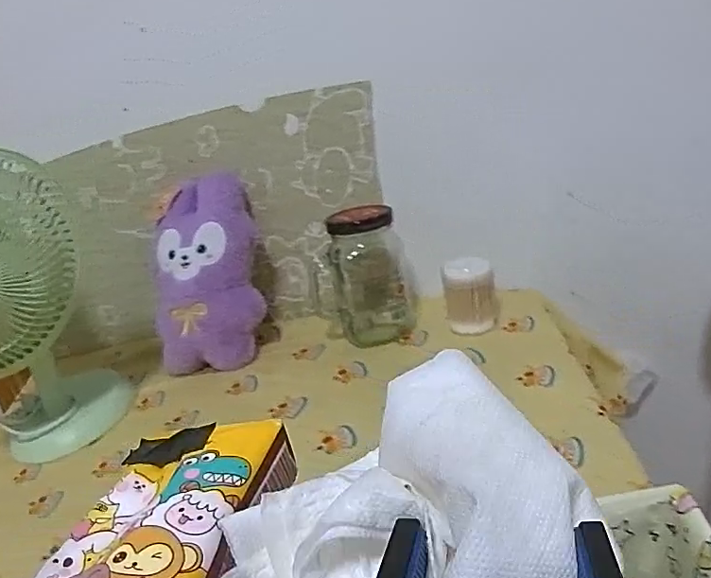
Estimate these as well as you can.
The segment joining the bunched white cloth at (494,502) and the open fabric bin at (673,540) has a length of 164 mm.
Judging by eye, the bunched white cloth at (494,502) is 106 mm from the camera.
distance from the surface at (583,248) to the surface at (454,88) is roughly 261 mm
Seen from the camera, the open fabric bin at (673,540) lies at a depth of 209 mm.
Seen from the camera, the surface at (454,88) lies at a depth of 651 mm.
